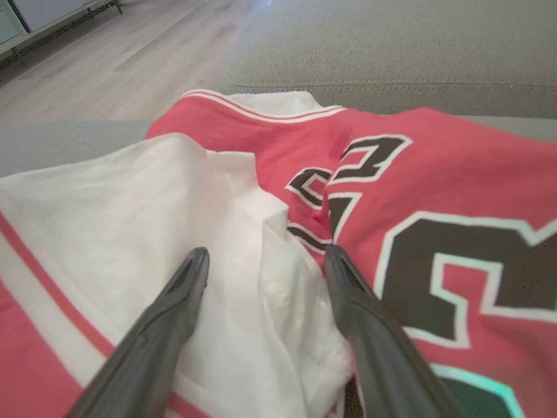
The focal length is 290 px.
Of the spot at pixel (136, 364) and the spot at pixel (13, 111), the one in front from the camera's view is the spot at pixel (136, 364).
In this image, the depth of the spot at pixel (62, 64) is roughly 166.0 cm.
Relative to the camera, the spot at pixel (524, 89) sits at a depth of 30.7 cm.
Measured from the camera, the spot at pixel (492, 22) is 35.5 cm away.
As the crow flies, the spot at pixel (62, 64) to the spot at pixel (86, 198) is 214.3 cm.
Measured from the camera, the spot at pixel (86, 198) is 11.2 cm away.
